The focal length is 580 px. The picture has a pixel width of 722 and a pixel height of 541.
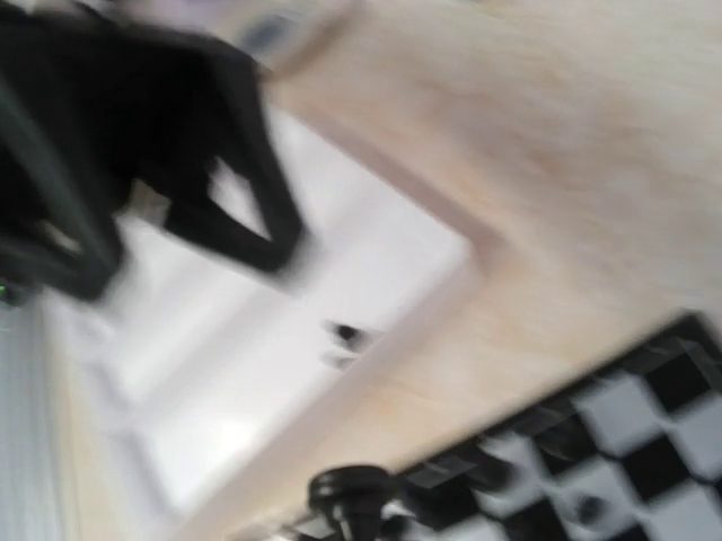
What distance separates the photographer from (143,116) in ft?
0.564

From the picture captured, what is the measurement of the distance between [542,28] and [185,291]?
37.2cm

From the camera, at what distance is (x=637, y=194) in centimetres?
33.8

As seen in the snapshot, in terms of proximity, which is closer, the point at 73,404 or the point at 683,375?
the point at 683,375

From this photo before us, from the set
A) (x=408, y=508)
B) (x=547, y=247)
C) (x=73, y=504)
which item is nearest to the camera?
(x=408, y=508)

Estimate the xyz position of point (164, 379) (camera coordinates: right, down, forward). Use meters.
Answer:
(-0.144, 0.082, 0.419)

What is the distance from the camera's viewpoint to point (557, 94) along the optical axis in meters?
0.409

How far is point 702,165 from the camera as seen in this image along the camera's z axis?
327 millimetres

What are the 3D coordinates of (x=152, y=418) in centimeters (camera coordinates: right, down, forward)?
(-14.9, 10.9, 40.3)

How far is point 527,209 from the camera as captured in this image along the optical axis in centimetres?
36.8

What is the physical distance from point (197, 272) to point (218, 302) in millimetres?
45

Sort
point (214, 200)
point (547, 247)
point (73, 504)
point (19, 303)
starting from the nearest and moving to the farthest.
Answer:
point (214, 200)
point (547, 247)
point (73, 504)
point (19, 303)

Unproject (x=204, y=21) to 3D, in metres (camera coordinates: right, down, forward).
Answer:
(-0.209, -0.345, 0.747)

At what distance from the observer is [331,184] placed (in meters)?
0.458

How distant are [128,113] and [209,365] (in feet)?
0.887

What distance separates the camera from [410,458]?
0.314 m

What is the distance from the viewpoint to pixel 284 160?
0.500 m

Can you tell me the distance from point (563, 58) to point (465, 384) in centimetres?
27.5

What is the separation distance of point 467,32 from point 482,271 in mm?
257

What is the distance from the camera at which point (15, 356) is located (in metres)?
0.530

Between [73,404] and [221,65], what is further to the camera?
[73,404]

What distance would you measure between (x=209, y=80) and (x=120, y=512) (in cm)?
33.3

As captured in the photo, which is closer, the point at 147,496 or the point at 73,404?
the point at 147,496
